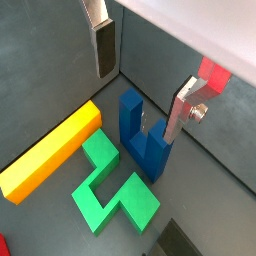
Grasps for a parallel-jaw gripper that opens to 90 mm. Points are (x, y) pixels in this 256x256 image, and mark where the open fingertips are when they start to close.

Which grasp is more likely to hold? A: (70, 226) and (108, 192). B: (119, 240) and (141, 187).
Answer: A

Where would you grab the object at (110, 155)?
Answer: [[79, 223], [102, 197]]

